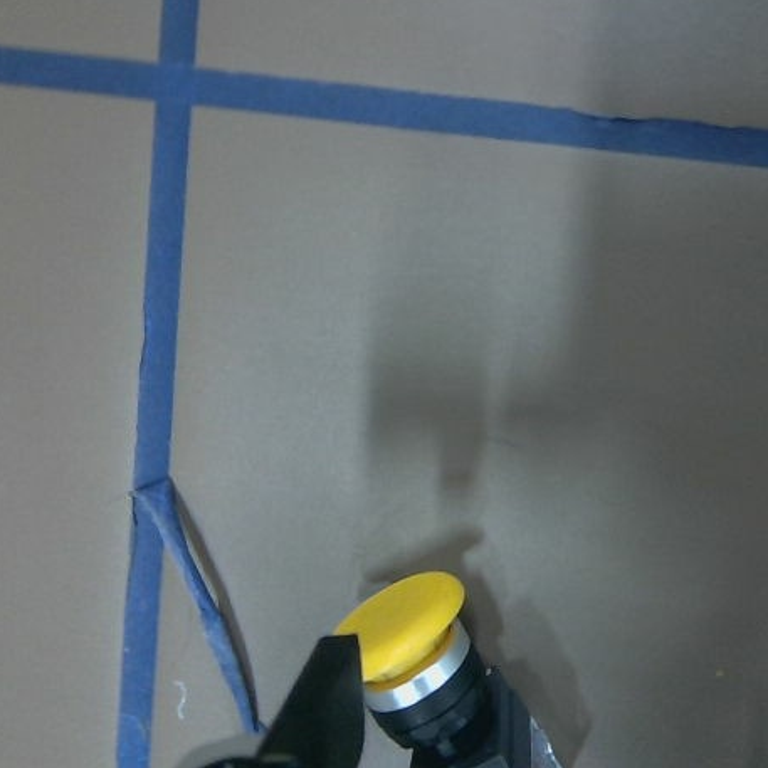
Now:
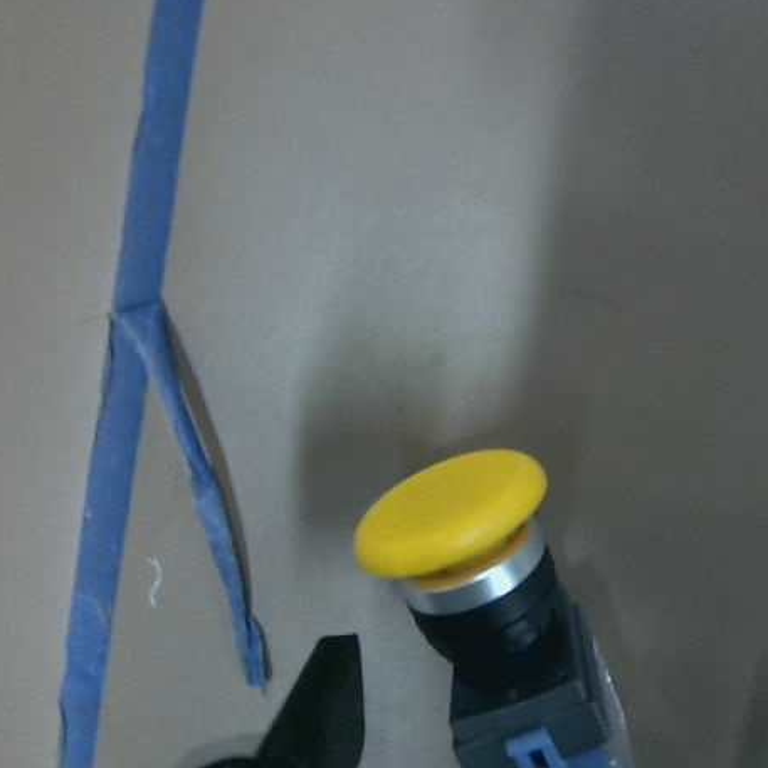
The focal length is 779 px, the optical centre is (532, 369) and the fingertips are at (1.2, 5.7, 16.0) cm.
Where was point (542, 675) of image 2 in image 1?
[473, 753]
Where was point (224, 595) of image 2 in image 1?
[235, 706]
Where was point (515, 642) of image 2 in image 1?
[448, 728]
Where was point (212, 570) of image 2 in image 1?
[224, 687]
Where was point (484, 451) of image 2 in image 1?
[419, 574]
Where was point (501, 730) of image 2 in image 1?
out of view
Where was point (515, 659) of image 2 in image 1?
[450, 741]
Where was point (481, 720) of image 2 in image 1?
out of view
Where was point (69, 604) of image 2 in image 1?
[116, 723]
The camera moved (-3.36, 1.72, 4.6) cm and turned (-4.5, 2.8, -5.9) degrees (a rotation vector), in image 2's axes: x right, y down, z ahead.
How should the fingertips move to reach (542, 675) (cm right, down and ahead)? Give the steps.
Same point in image 1: (473, 753)
Lens distortion: small
Corrected for the turn = (473, 753) rotated by (4.5, -2.8, 5.9) degrees = (402, 672)
Disparity in x = 402 − 542 = -140 px
Pixels from centre = 402 − 532 = -130 px
Depth = (focal length × move right − pixels from centre × move ahead) / disparity = (779 × (-3.36) − (-130) × 4.6) / (-140) = (-2617.44 − (-598)) / (-140) = -2019.44 / (-140) = 14.4 cm
Right of the camera = (x − centre x) × depth / focal length = (542 − 532) × 14.4 / 779 = 0.2 cm
Down from the camera = (y − centre y) × depth / focal length = (675 − 369) × 14.4 / 779 = 5.7 cm
Offset = (right, down, depth) − fingertips = (0.2, 5.7, 14.4) − (1.2, 5.7, 16.0) = (-1.0, 0.0, -1.6) cm
Would the fingertips close on that exact spot? yes
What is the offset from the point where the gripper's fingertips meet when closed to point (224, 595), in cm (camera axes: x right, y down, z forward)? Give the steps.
Same point in image 1: (235, 706)
Lens distortion: small
Corrected for the turn = (235, 706) rotated by (4.5, -2.8, 5.9) degrees = (170, 608)
Disparity in x = 170 − 224 = -54 px
Pixels from centre = 170 − 532 = -362 px
Depth = (focal length × move right − pixels from centre × move ahead) / disparity = (779 × (-3.36) − (-362) × 4.6) / (-54) = (-2617.44 − (-1665.2)) / (-54) = -952.24 / (-54) = 17.6 cm
Right of the camera = (x − centre x) × depth / focal length = (224 − 532) × 17.6 / 779 = -7.0 cm
Down from the camera = (y − centre y) × depth / focal length = (595 − 369) × 17.6 / 779 = 5.1 cm
Offset = (right, down, depth) − fingertips = (-7.0, 5.1, 17.6) − (1.2, 5.7, 16.0) = (-8.2, -0.6, 1.6) cm
Would the fingertips close on that exact spot? no
